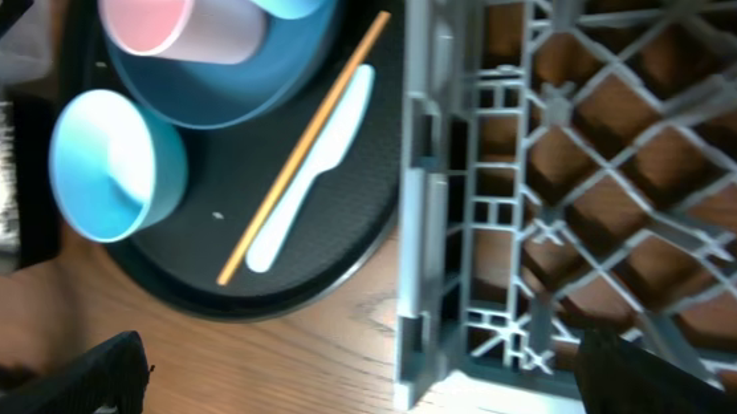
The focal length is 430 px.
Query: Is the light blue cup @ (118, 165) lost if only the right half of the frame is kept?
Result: yes
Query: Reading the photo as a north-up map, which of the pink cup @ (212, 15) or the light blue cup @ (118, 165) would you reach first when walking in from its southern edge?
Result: the light blue cup
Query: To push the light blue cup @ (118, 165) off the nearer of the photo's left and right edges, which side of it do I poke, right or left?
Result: right
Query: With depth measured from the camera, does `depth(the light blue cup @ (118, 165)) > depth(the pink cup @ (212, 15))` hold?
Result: yes
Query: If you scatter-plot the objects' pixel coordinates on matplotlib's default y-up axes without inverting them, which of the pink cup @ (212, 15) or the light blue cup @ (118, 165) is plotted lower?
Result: the pink cup
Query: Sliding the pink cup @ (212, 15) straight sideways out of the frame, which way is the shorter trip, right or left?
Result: left
